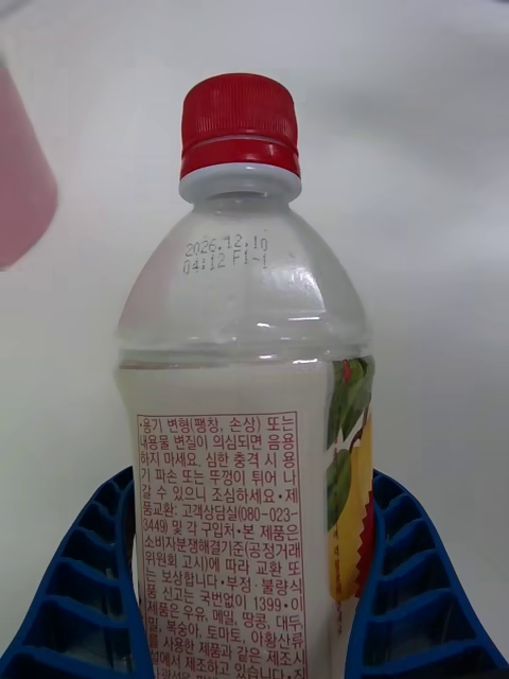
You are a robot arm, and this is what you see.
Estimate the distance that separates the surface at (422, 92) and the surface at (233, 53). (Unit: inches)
7.2 in
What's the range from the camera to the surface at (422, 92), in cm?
37.7 cm
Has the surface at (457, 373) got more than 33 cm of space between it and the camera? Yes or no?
No
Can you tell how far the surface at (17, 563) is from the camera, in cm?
18.9 cm
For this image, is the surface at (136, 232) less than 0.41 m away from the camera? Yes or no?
Yes
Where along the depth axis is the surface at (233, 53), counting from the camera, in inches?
15.8 in
